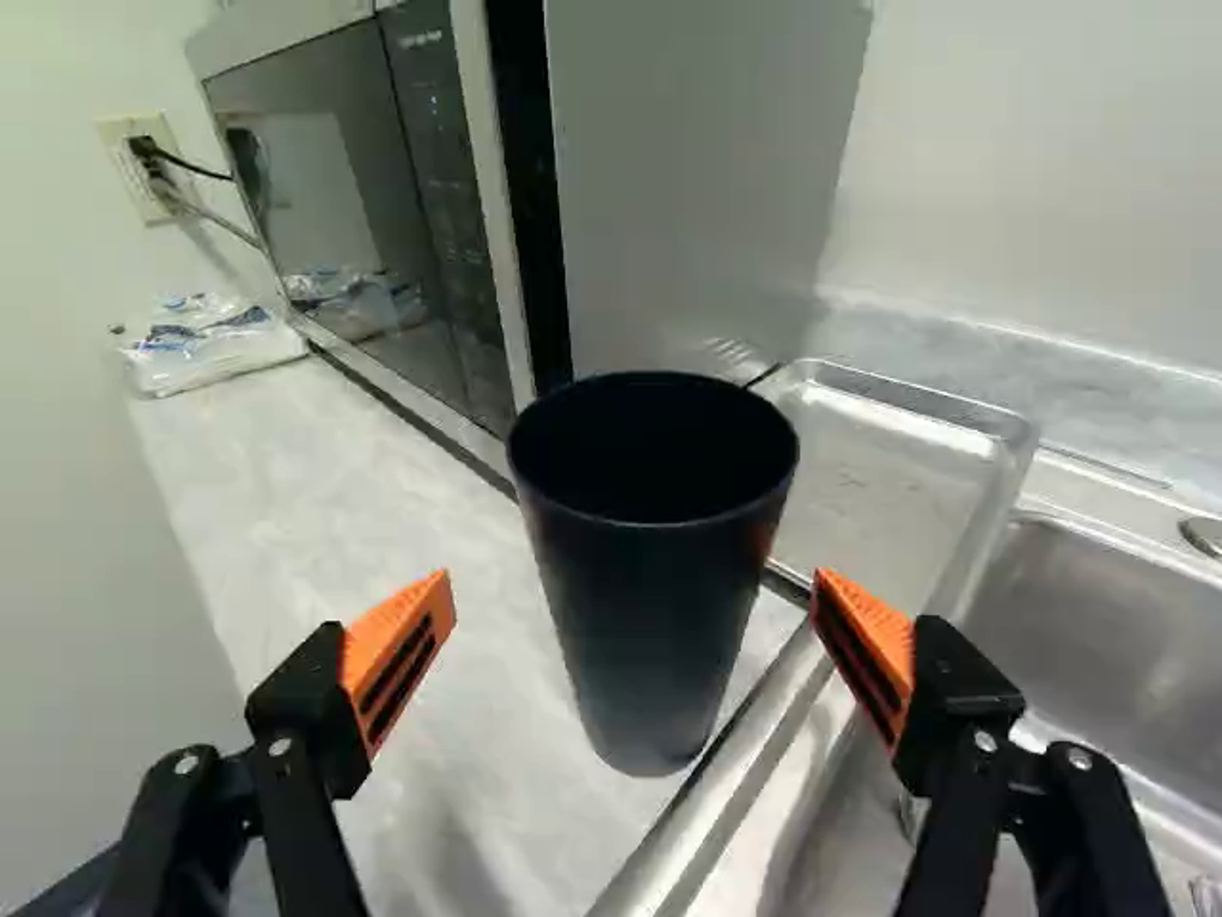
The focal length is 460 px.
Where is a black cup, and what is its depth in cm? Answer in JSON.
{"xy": [652, 476], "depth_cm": 19.5}
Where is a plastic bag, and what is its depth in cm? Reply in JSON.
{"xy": [201, 339], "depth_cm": 55.5}
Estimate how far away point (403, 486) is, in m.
0.397
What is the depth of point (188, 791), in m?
0.093
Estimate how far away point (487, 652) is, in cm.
27.7
